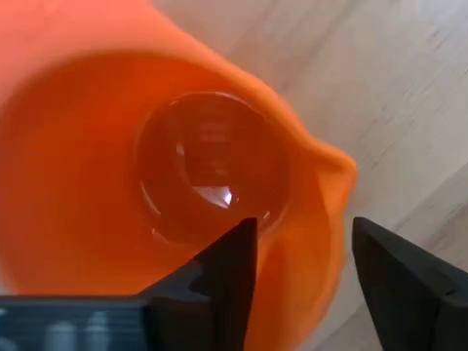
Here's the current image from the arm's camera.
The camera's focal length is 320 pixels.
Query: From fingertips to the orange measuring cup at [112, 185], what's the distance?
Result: around 7.0 centimetres
